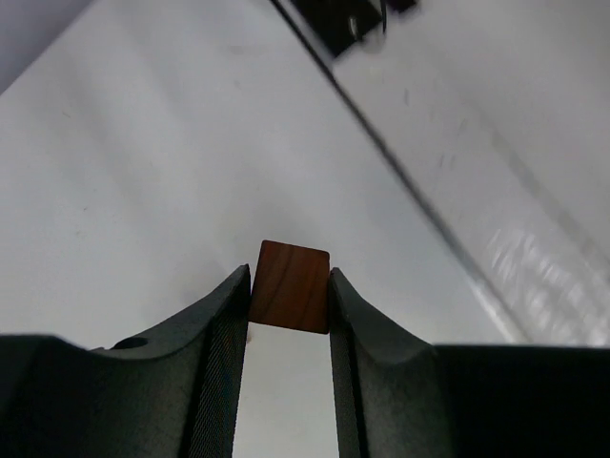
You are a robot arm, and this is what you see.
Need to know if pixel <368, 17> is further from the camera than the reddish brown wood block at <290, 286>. Yes.
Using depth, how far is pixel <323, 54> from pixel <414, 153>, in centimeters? 15.6 cm.
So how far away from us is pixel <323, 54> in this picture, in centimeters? 42.4 cm.
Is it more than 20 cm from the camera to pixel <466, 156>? Yes.
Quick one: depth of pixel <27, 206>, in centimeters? 54.3 cm.
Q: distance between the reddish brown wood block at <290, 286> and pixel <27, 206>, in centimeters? 56.7 cm.
